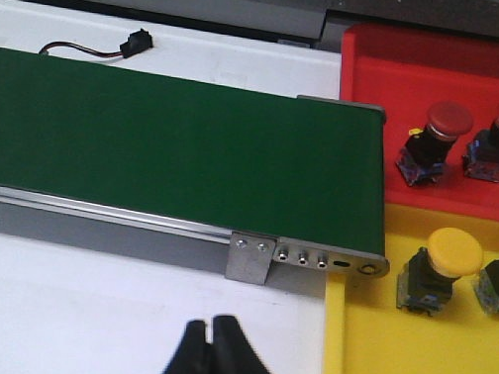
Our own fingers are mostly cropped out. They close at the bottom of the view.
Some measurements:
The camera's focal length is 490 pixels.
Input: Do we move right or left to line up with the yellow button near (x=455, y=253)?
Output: right
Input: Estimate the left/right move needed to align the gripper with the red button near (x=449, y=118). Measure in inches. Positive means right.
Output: 7.7
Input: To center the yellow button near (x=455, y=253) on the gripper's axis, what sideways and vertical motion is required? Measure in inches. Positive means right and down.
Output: 6.5, 2.6
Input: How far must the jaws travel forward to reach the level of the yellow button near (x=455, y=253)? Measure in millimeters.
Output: 210
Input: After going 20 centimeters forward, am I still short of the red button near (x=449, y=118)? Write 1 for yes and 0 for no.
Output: 1
